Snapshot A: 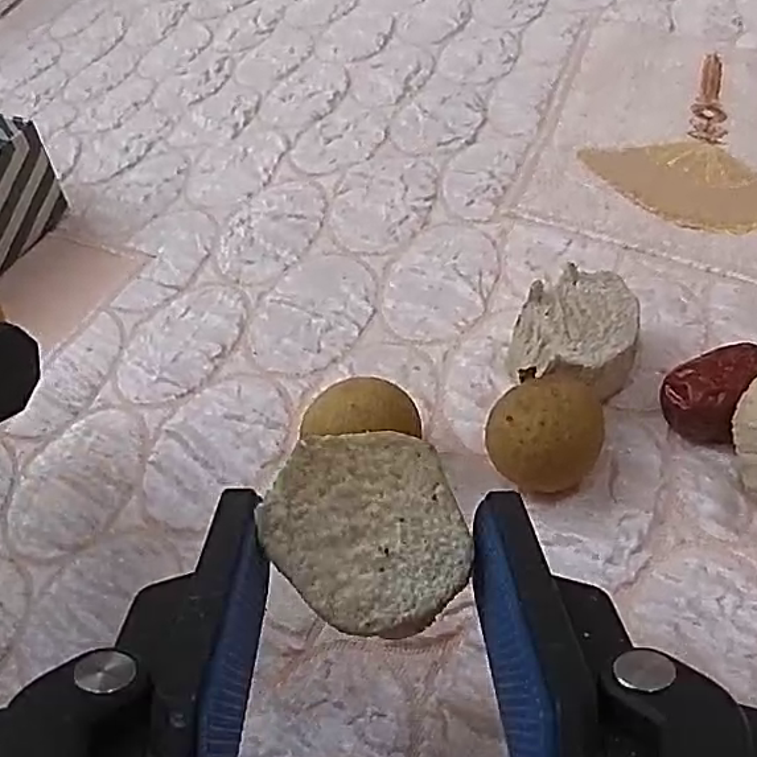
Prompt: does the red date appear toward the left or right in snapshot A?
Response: Right

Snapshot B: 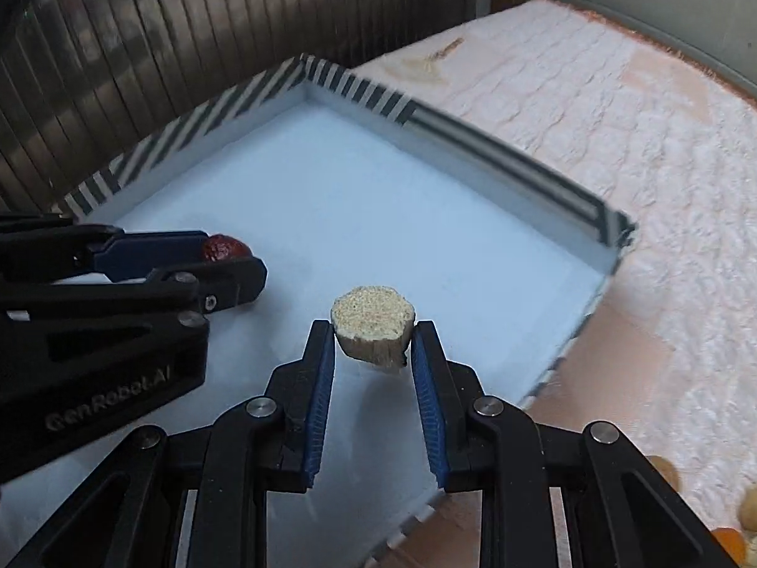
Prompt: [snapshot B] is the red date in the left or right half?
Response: Left

